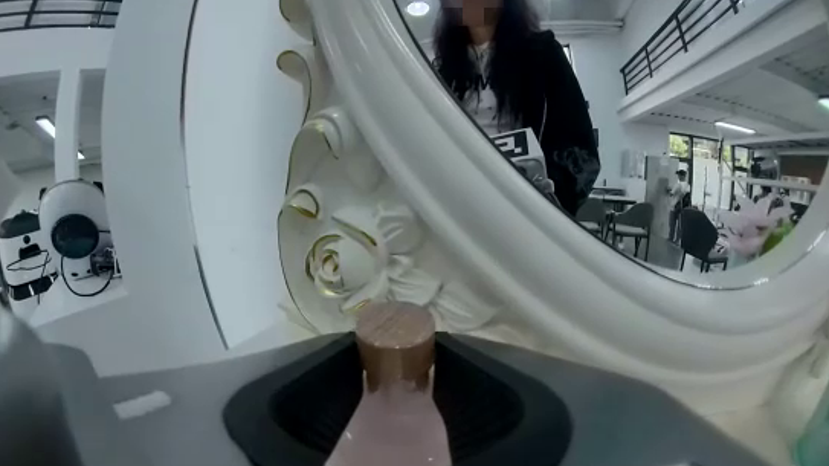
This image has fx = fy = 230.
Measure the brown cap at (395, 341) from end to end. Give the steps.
True span: about 2.8 cm
Edge pixels: (394, 301), (397, 381)
Span in pixels = sqrt((397 - 394)^2 + (381 - 301)^2) = 80 px
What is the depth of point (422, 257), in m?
0.124
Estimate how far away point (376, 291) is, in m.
0.132
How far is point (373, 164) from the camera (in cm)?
12.4
